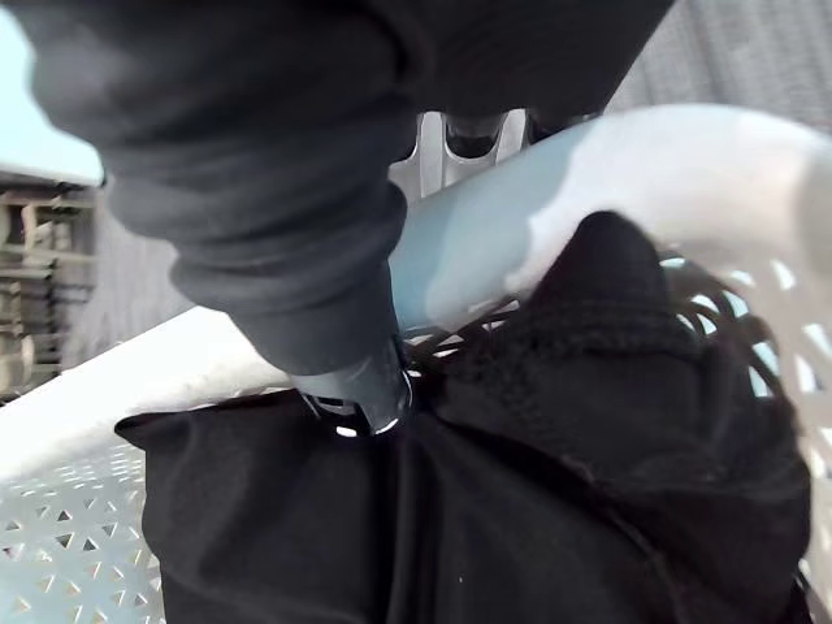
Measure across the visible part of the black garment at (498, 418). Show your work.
Real size ≈ 17.1 cm
Edges: (128, 418), (791, 418)
Apparent size = 791 − 128 = 663 px
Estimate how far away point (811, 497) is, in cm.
8.7
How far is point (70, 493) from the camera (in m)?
0.193
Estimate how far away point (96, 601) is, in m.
0.216
